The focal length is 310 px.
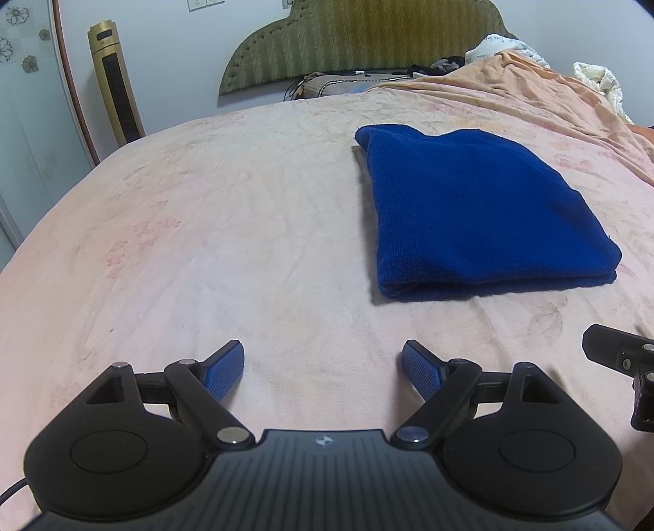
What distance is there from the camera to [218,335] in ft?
0.608

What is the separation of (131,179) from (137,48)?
114.5cm

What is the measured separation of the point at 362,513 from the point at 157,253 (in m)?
0.274

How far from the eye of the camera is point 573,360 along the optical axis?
0.137 m

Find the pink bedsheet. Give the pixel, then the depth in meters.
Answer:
(229, 229), 0.271 meters

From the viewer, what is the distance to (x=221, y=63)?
1.131 meters

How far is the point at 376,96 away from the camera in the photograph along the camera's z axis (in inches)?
24.30

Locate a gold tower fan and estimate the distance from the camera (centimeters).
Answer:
[117,102], 87.5 centimeters

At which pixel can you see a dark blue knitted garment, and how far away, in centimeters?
(478, 213), 20.6 centimeters

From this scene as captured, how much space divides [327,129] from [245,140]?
0.444ft

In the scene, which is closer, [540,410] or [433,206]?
[540,410]

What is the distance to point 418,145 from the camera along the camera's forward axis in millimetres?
291

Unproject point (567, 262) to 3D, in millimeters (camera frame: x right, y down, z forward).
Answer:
(182, -3, 171)

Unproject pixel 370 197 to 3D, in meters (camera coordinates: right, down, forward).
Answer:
(0.046, -0.066, 0.285)

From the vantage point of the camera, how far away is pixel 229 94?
4.068ft

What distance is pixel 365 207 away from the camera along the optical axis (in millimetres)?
274

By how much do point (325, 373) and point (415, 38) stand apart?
177.3 centimetres

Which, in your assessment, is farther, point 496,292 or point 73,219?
point 73,219

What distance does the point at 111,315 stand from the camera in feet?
0.656

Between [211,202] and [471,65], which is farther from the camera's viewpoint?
[471,65]
